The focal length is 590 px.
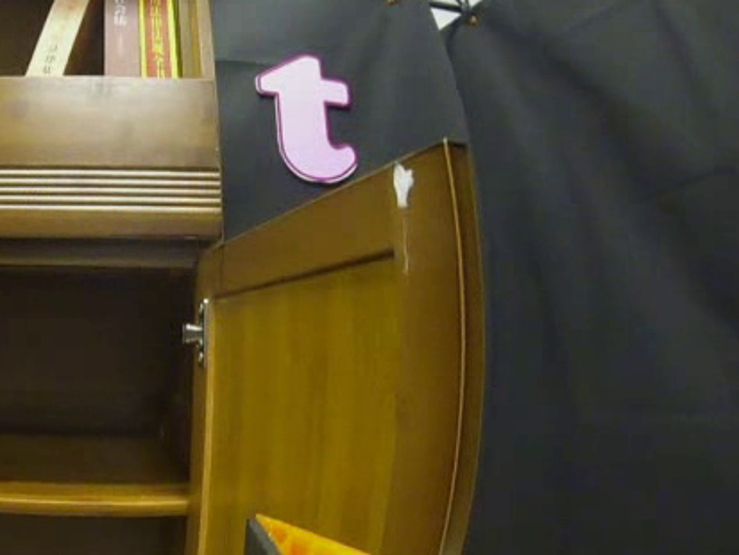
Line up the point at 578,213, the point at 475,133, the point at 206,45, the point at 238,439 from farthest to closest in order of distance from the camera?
1. the point at 475,133
2. the point at 578,213
3. the point at 206,45
4. the point at 238,439

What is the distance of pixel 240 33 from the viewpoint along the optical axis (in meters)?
1.165

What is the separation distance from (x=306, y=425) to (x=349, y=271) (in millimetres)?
98

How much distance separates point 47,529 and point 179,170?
2.403 ft

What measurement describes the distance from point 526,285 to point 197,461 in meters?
0.905

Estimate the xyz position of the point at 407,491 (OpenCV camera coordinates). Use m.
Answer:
(0.022, 0.091, 0.213)

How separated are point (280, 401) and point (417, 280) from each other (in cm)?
15.2

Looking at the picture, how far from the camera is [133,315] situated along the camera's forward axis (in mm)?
814

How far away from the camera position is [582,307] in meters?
1.077

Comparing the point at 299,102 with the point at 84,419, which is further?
the point at 299,102

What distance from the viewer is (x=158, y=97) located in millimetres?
444

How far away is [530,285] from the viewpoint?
1.196 meters

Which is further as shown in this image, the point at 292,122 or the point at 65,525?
the point at 292,122

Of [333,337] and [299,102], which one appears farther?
[299,102]

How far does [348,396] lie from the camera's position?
0.862 feet

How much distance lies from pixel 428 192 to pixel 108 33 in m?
0.598

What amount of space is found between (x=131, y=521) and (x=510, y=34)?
141.2 centimetres

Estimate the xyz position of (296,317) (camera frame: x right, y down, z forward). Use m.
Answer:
(-0.040, 0.025, 0.313)

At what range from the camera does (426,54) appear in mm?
1374

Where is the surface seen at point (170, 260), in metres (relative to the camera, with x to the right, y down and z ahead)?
(-0.159, -0.015, 0.441)

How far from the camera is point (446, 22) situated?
4.917ft

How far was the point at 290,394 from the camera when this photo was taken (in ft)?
1.038

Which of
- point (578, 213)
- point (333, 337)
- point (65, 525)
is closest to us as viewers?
point (333, 337)
